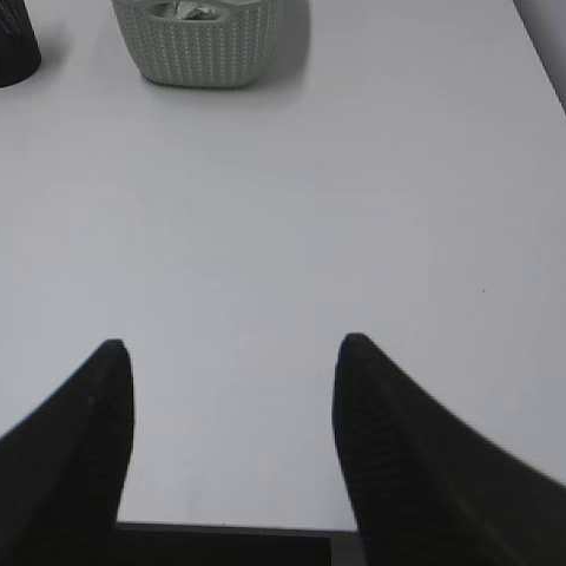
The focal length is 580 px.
> what's the side-to-side gap from the fingers to the basket @ (224,52)
left: 2 mm
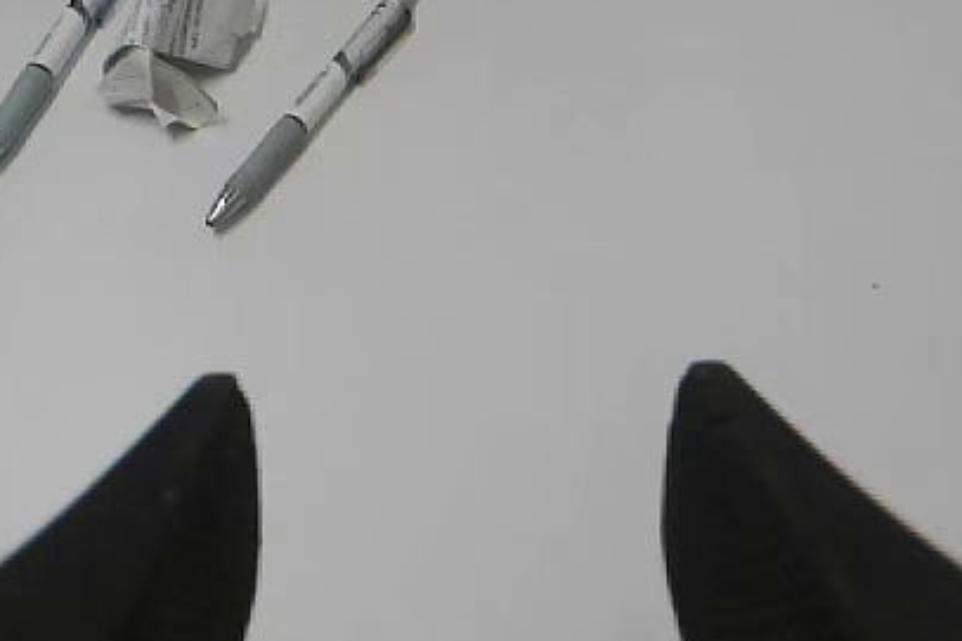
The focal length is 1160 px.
> what's the side-to-side gap from the fingers to the blue-grey pen @ (53,60)
left: 156 mm
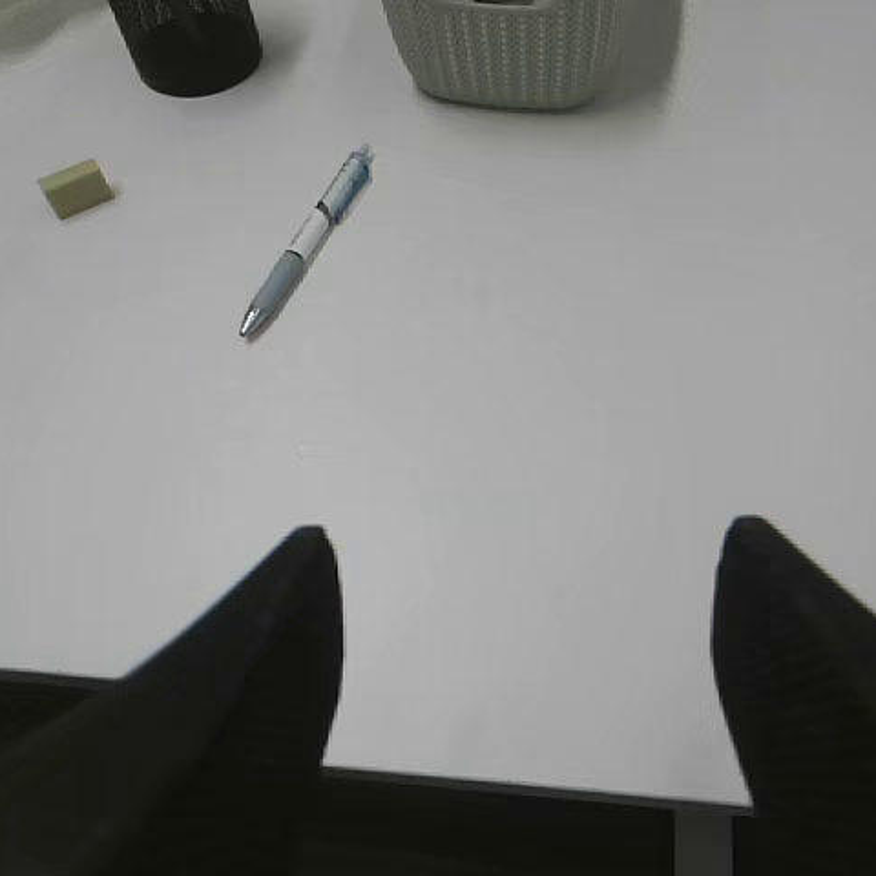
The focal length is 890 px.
> what's the side-to-side gap from the fingers to the blue-grey pen @ (351,177)
left: 92 mm
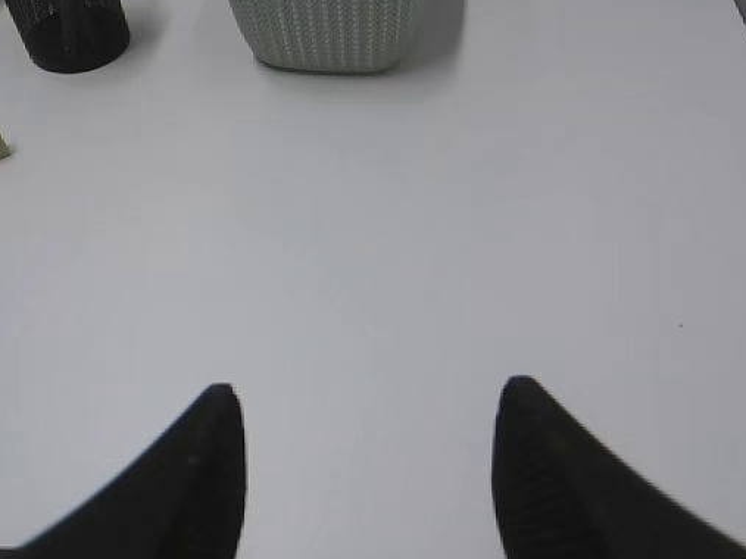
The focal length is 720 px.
> what's the side-to-side gap from the fingers to the basket @ (355,30)
left: 4 mm
